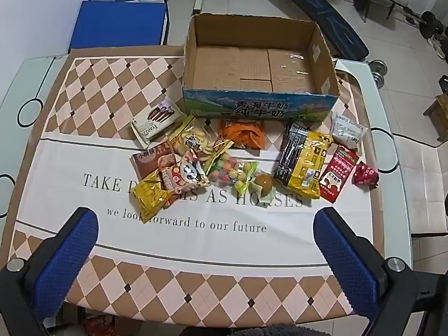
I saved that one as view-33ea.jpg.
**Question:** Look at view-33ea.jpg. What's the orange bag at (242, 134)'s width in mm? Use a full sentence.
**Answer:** The physical width of the orange bag at (242, 134) comes out to 57 mm.

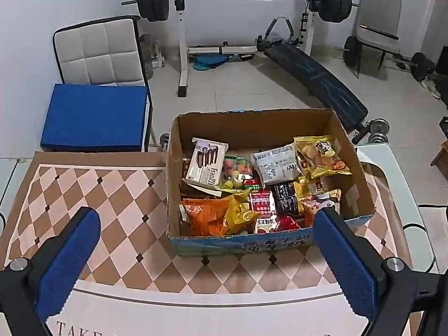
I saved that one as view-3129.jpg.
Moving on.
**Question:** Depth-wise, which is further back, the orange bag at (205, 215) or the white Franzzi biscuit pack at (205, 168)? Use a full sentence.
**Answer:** In terms of distance to the camera, between the orange bag at (205, 215) and the white Franzzi biscuit pack at (205, 168) the larger belongs to the white Franzzi biscuit pack.

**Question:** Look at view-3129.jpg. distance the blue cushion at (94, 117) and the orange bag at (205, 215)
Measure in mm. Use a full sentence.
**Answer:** The segment joining the blue cushion at (94, 117) and the orange bag at (205, 215) has a length of 765 mm.

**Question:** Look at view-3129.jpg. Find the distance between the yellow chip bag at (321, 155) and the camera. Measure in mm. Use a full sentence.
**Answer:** Relative to the camera, the yellow chip bag at (321, 155) sits at a depth of 463 mm.

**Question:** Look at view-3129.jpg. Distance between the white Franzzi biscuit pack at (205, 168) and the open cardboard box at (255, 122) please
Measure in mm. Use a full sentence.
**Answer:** The actual distance between the white Franzzi biscuit pack at (205, 168) and the open cardboard box at (255, 122) is close to 140 mm.

